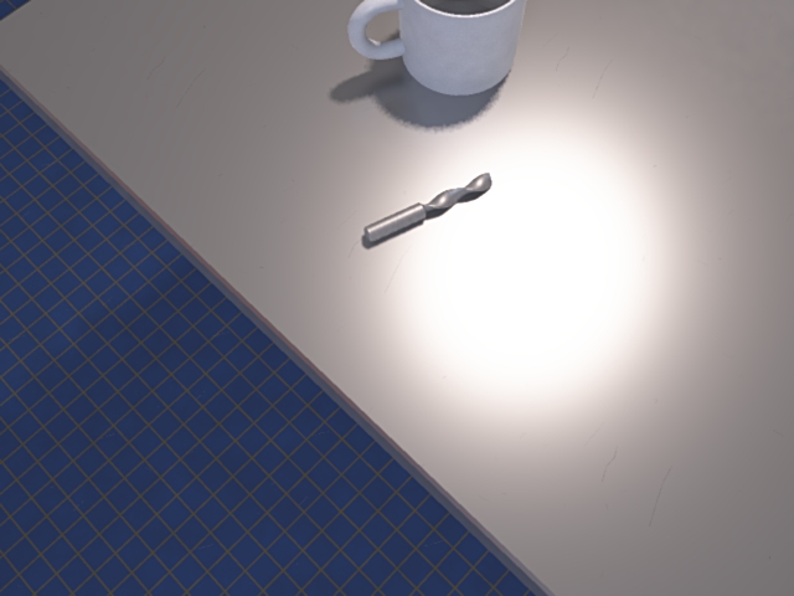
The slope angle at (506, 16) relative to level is 90°.
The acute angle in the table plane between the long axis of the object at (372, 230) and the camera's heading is 66°.
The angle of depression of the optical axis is 66°.
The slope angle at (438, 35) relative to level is 90°.
